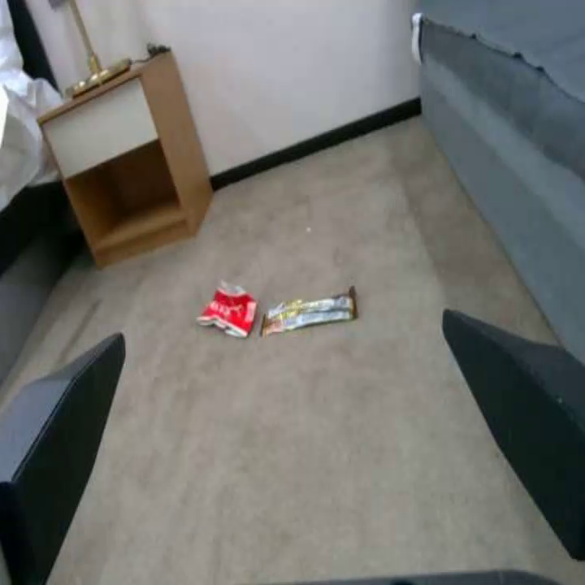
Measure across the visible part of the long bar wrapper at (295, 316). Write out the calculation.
Actual size ≈ 20.2 cm
Edges: (262, 325), (356, 302)
Size in the image = √((356 − 262)² + (325 − 302)²) = 97 px
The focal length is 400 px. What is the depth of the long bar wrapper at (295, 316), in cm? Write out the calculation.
Depth = focal length × actual size ÷ size in the image = 400 × 20.2 ÷ 97 = 83.3 cm
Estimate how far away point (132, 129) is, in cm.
126.3
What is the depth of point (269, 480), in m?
0.606
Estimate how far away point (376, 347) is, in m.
0.721
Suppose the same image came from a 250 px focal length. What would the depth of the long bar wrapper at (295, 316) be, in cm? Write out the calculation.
Depth = focal length × actual size ÷ size in the image = 250 × 20.2 ÷ 97 = 52.1 cm
